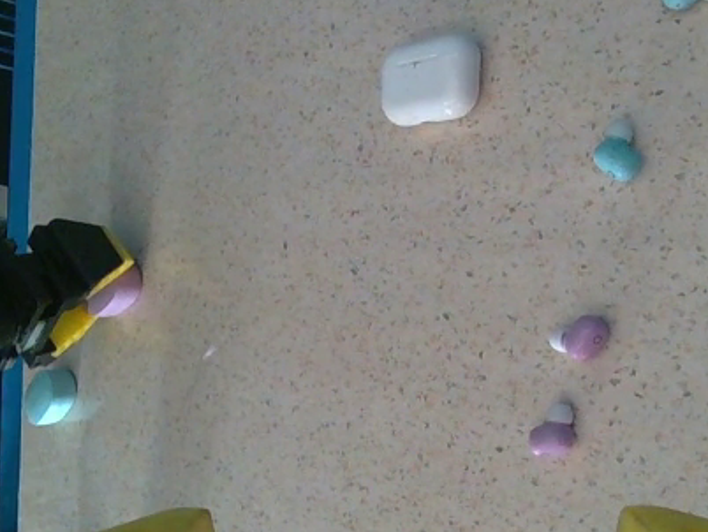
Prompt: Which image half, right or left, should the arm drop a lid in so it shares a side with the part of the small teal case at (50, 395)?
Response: left

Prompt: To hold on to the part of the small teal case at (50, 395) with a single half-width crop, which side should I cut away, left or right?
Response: right

